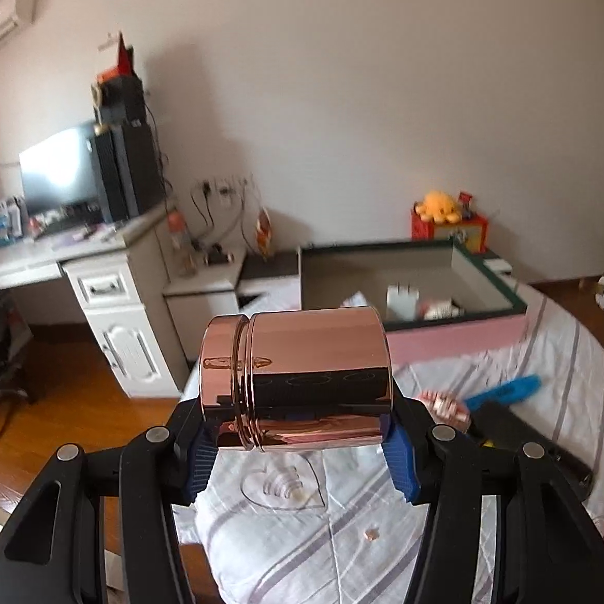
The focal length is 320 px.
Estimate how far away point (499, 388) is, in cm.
26.5
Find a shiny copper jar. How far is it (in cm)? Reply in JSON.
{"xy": [297, 379], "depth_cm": 8.3}
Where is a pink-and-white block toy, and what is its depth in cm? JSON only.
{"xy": [447, 405], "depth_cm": 22.8}
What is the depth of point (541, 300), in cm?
40.8
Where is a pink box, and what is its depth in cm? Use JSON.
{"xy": [455, 333], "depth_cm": 32.5}
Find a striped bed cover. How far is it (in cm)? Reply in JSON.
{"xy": [305, 545], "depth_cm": 17.6}
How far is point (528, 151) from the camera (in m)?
1.255
